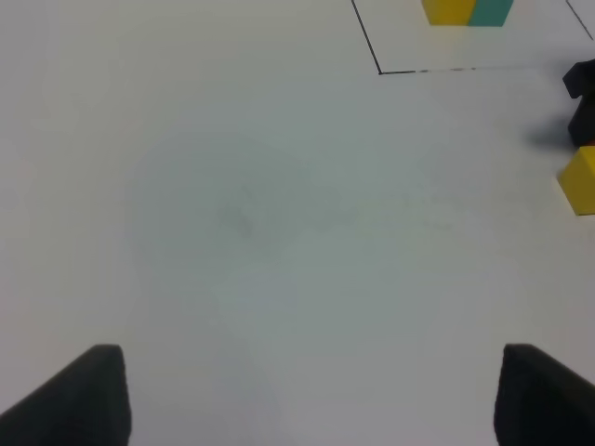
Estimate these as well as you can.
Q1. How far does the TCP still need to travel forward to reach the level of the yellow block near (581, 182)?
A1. around 307 millimetres

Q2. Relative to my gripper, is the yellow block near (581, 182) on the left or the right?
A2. right

